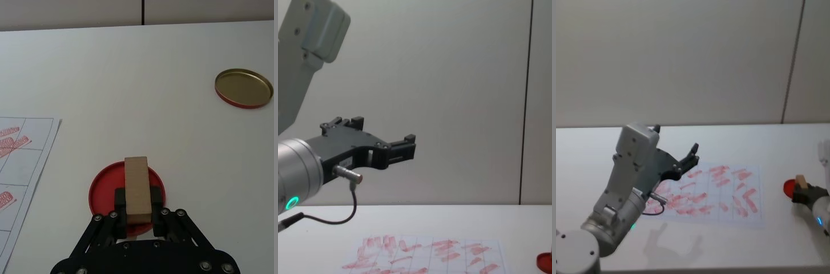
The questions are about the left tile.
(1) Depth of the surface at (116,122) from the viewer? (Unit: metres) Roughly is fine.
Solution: 0.25 metres
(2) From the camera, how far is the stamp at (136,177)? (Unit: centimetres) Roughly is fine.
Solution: 17 centimetres
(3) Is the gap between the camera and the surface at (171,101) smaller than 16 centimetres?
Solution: no
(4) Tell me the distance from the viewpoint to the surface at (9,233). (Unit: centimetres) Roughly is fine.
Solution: 18 centimetres
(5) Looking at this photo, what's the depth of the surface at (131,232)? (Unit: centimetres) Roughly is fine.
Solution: 17 centimetres
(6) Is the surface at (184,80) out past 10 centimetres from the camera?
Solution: yes
